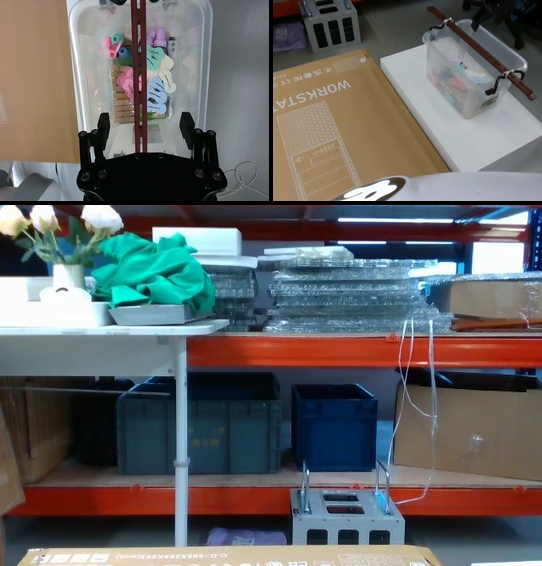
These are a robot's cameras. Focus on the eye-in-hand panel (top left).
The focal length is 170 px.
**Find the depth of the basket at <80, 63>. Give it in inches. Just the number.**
10.5

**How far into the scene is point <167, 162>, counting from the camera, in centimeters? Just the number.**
11.6

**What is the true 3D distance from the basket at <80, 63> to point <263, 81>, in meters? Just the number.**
0.441

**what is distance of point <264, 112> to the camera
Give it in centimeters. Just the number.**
44.4

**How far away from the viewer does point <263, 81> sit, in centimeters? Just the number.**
41.4

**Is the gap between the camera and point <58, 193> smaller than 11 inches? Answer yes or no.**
no

